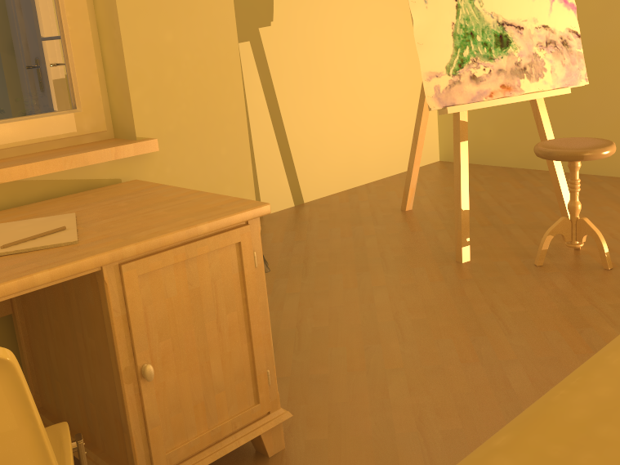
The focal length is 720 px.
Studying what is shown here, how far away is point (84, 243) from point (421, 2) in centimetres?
217

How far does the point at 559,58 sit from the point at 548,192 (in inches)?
45.5

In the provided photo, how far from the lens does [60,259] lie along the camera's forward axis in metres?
1.57

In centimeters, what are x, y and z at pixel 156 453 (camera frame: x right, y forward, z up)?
(-37, 178, -53)

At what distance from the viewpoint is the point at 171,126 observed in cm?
247

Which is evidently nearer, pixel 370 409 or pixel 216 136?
pixel 370 409

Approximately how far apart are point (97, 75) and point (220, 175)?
55cm

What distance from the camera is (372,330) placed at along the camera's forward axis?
110 inches

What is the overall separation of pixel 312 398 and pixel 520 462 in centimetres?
119

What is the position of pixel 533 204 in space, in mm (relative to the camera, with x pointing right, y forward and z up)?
(1347, 4314, 167)

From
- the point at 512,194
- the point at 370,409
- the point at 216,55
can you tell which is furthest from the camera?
the point at 512,194

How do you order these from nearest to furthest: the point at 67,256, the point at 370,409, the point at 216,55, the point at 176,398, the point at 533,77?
1. the point at 67,256
2. the point at 176,398
3. the point at 370,409
4. the point at 216,55
5. the point at 533,77

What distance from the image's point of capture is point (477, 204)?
4433mm

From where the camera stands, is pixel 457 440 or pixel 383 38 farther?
pixel 383 38

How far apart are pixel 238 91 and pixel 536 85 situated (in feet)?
5.51

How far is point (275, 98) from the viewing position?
457cm

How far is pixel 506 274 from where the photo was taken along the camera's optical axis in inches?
127

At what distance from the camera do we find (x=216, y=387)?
1885mm

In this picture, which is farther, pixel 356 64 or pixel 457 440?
pixel 356 64

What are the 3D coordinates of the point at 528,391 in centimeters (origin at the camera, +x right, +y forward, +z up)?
(68, 225, -50)

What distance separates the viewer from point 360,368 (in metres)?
2.51

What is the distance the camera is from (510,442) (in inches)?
50.0

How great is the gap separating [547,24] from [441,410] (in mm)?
2261
